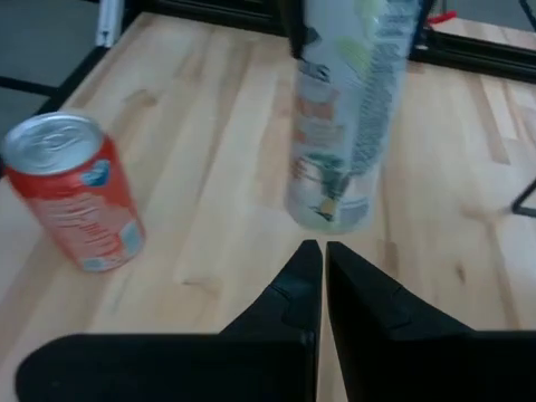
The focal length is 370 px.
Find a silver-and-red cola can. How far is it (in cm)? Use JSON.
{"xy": [64, 166], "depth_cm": 21.3}
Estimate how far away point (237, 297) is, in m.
0.302
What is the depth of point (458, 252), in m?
0.357
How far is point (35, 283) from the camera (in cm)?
28.7
